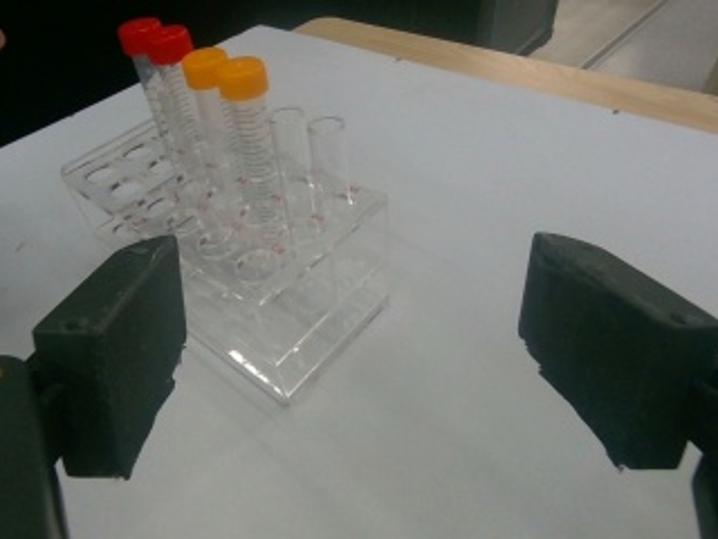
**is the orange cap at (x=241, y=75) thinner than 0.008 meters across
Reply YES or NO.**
NO.

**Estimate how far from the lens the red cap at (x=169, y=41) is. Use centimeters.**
~21.9 centimeters.

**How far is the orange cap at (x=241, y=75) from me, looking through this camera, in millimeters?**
~197 millimeters.

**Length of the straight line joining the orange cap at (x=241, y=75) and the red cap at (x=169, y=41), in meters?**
~0.048 meters.

